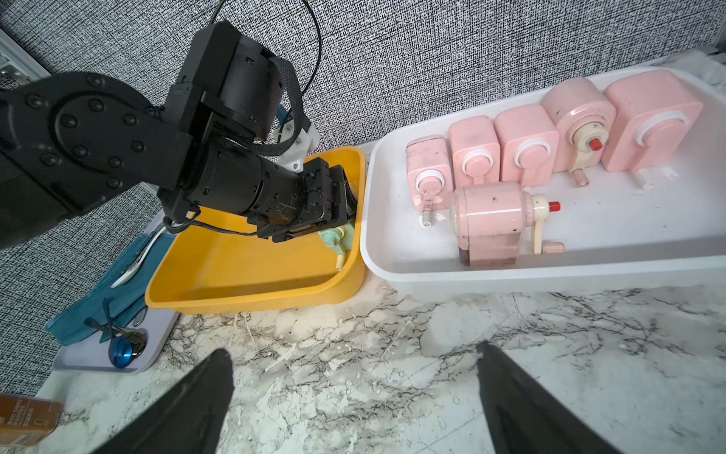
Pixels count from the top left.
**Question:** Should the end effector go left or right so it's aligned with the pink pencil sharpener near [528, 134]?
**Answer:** Right.

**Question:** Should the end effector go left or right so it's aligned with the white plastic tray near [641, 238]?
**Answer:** Right.

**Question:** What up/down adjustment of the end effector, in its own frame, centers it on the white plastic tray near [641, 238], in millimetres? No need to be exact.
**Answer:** Down by 43 millimeters.

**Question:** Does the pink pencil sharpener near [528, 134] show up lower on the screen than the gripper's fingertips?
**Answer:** No.

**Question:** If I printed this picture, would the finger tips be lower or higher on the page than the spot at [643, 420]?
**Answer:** Higher.

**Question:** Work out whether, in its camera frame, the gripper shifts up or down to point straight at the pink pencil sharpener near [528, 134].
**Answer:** Up.

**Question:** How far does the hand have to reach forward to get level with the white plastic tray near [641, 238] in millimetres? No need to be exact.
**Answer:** 162 millimeters.

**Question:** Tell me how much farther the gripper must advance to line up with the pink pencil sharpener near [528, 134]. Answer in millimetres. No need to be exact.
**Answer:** 238 millimeters.

